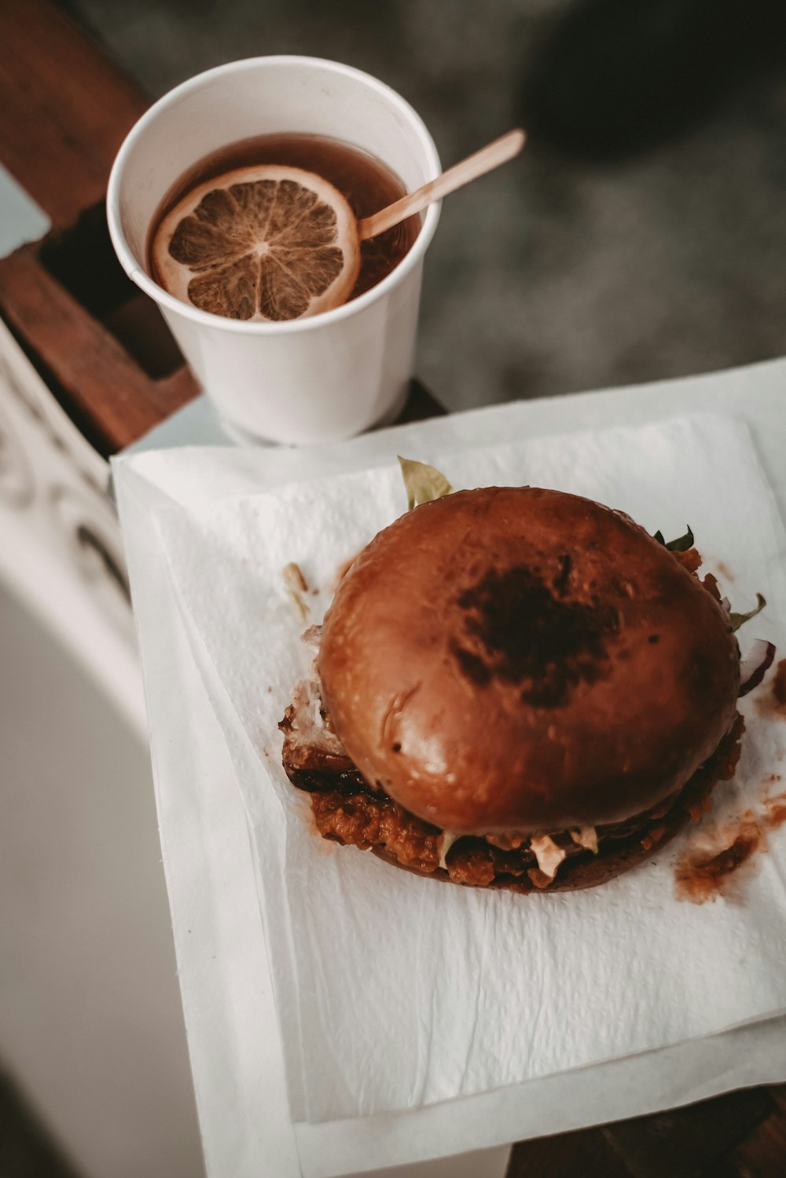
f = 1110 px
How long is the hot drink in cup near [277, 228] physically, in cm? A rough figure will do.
7
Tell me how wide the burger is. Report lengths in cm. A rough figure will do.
11
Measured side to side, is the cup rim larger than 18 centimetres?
No.
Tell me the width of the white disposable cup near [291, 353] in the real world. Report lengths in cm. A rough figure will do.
8
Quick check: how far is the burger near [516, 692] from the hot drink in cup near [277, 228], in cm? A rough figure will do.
13
